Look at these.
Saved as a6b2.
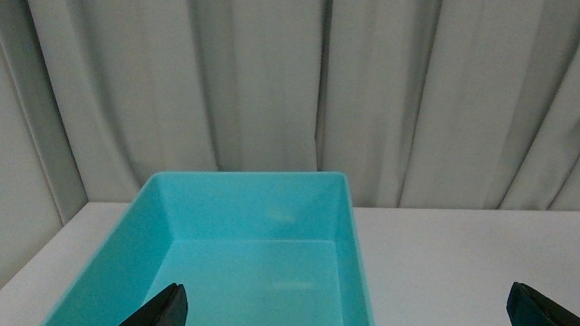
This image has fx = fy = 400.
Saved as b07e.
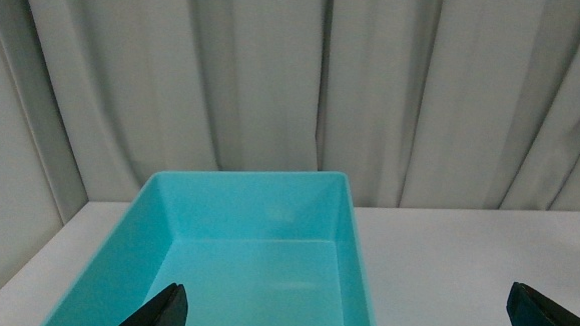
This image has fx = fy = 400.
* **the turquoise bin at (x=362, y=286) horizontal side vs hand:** right
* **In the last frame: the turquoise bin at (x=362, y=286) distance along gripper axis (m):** 0.163
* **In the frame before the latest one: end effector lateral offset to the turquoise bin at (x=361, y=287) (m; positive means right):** 0.036
